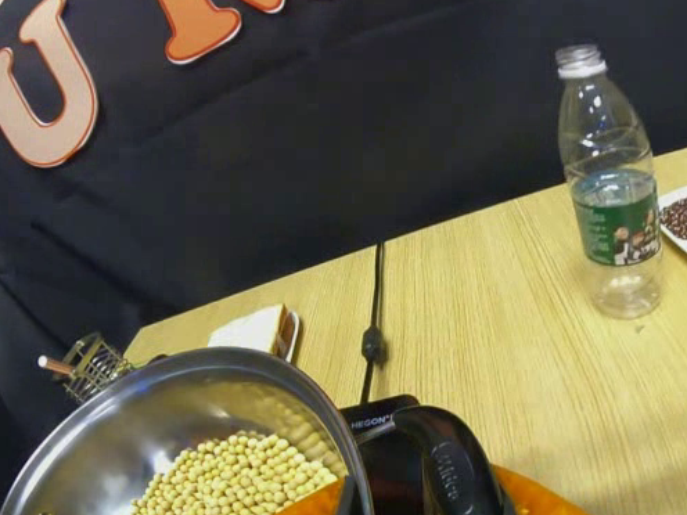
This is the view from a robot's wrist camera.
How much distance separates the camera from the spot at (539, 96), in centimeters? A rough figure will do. 52 centimeters.
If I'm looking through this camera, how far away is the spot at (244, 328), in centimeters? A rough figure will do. 46 centimeters.
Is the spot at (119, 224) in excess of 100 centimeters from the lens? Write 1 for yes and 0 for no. 0
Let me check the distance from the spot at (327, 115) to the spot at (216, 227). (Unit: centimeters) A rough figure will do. 25 centimeters.
